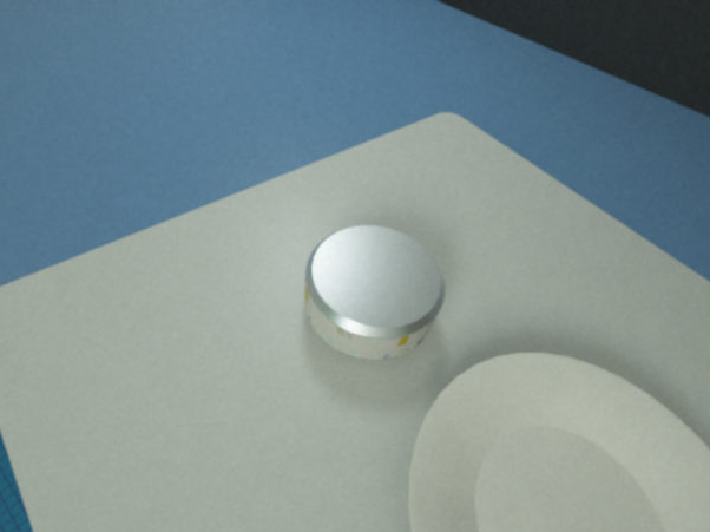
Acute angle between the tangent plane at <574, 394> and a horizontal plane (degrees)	26°
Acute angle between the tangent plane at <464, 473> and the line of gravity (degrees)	65°
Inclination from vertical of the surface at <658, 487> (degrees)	65°
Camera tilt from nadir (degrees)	40°
